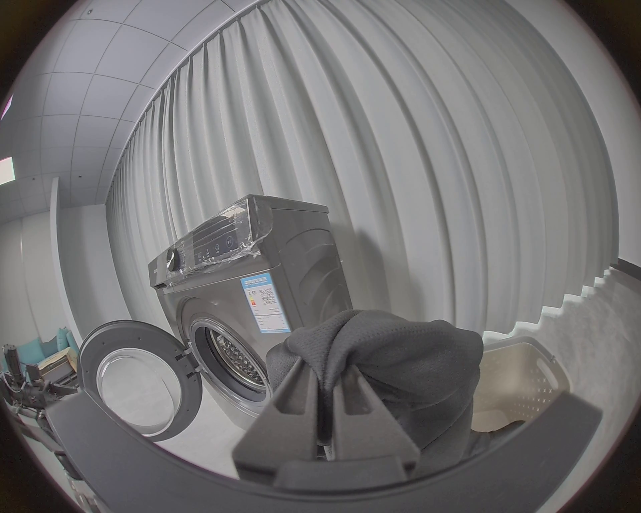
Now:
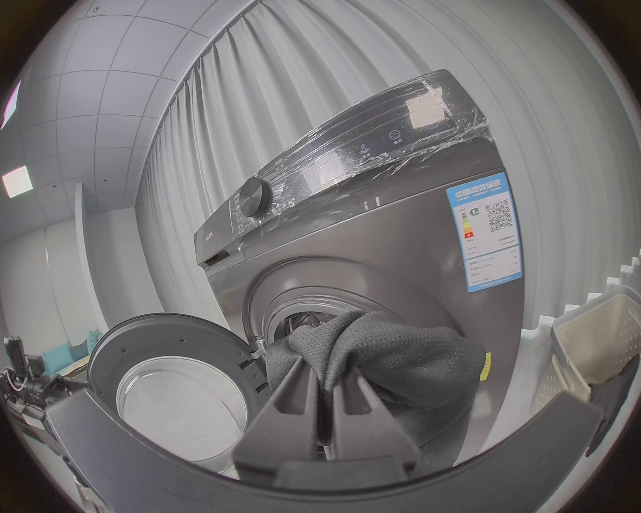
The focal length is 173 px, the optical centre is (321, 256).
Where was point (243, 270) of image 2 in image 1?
[174, 296]
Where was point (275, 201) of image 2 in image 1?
[181, 266]
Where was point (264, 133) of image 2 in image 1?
[216, 163]
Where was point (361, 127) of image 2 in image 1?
[207, 237]
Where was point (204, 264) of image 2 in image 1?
[154, 287]
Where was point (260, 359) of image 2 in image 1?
[191, 354]
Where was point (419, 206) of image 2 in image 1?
[230, 285]
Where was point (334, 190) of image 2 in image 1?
[200, 269]
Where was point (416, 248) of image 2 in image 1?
[233, 305]
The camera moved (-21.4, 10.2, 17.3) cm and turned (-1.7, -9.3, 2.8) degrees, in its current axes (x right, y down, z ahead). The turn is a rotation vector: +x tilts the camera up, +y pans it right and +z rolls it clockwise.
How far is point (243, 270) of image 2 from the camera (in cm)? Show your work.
Match in image 1: (174, 296)
Lens distortion: too large to triangulate
Estimated depth ~ 31.2 cm
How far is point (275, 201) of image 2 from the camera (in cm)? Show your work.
Match in image 1: (181, 266)
Lens distortion: too large to triangulate
Estimated depth ~ 22.7 cm
